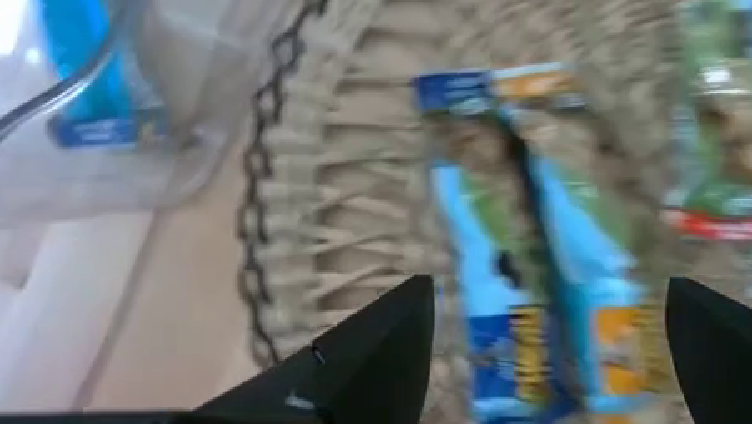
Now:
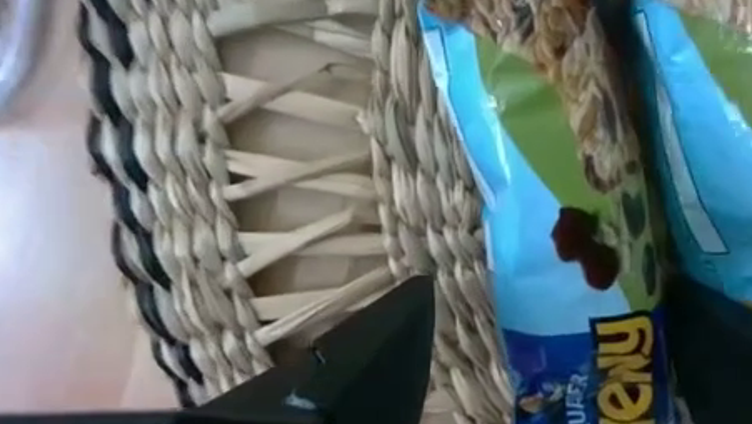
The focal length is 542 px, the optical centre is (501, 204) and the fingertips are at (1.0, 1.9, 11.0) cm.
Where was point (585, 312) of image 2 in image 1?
[505, 303]
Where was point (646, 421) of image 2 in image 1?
[545, 367]
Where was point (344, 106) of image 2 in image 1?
[385, 204]
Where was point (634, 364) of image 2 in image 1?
[533, 332]
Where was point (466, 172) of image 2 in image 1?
[446, 241]
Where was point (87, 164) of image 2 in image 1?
[233, 231]
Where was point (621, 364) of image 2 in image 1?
[525, 333]
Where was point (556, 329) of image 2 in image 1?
[491, 312]
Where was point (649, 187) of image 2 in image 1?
[542, 244]
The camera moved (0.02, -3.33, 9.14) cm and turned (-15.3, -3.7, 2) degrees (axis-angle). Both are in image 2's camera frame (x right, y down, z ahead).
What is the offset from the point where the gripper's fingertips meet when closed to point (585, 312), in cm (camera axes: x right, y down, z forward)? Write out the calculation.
In image 1: (505, 303)
Lens distortion: small
With the camera's turn undone = (505, 303) rotated by (15.3, 3.7, -2) degrees = (541, 156)
Disparity in y = 156 - 312 = -156 px
Pixels from centre = 156 - 204 = -48 px
Depth = (focal length * move down - pixels from centre * move ahead) / disparity = (542 * (-3.33) - (-48) * 9.14) / (-156) = (-1804.86 - (-438.72)) / (-156) = -1366.14 / (-156) = 8.8 cm
Right of the camera = (x - centre x) * depth / focal length = (585 - 501) * 8.8 / 542 = 1.4 cm
Down from the camera = (y - centre y) * depth / focal length = (312 - 204) * 8.8 / 542 = 1.8 cm
Offset = (right, down, depth) - fingertips = (1.4, 1.8, 8.8) - (1.0, 1.9, 11.0) = (0.4, -0.1, -2.2) cm
Between the fingers? yes
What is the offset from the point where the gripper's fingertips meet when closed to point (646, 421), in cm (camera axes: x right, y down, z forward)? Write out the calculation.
In image 1: (545, 367)
Lens distortion: small
With the camera's turn undone = (545, 367) rotated by (15.3, 3.7, -2) degrees = (581, 216)
Disparity in y = 216 - 421 = -205 px
Pixels from centre = 216 - 204 = 12 px
Depth = (focal length * move down - pixels from centre * move ahead) / disparity = (542 * (-3.33) - 12 * 9.14) / (-205) = (-1804.86 - 109.68) / (-205) = -1914.54 / (-205) = 9.3 cm
Right of the camera = (x - centre x) * depth / focal length = (646 - 501) * 9.3 / 542 = 2.5 cm
Down from the camera = (y - centre y) * depth / focal length = (421 - 204) * 9.3 / 542 = 3.7 cm
Offset = (right, down, depth) - fingertips = (2.5, 3.7, 9.3) - (1.0, 1.9, 11.0) = (1.5, 1.8, -1.7) cm
Between the fingers? maybe
